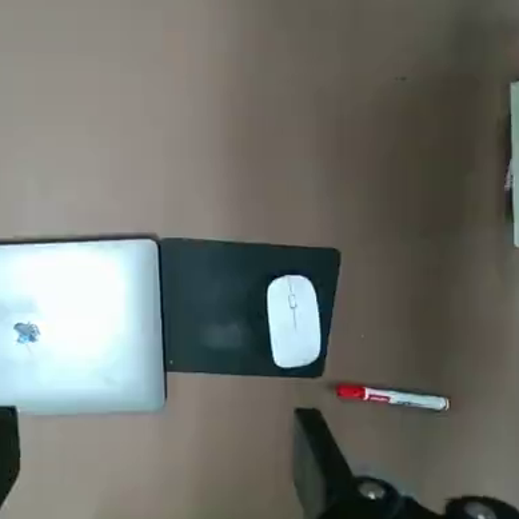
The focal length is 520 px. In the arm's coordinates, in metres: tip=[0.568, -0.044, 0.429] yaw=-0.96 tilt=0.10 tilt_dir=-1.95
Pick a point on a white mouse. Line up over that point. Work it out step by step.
White mouse: pixel (292, 298)
Where the gripper would land: (163, 216)
Offset right in the picture ~ 0.143 m
Offset up in the picture ~ -0.092 m
Picture right, in the arm's axes = (cos(yaw), sin(yaw)) = (cos(-0.96), sin(-0.96)) = (0.574, -0.819)
Picture up, in the arm's axes = (-sin(yaw), cos(yaw)) = (0.819, 0.574)
Move = offset right * picture right + offset up * picture up = 0.143 * (0.574, -0.819) + (-0.092) * (0.819, 0.574) = (0.007, -0.170) m
New position = tip + move = (0.568, -0.044) + (0.007, -0.170) = (0.575, -0.214) m
Distance to move = sqrt(0.007**2 + (-0.170)**2) = 0.170 m
Lined up to begin with (within 0.02 m)? 0.170 >= 0.02, so no
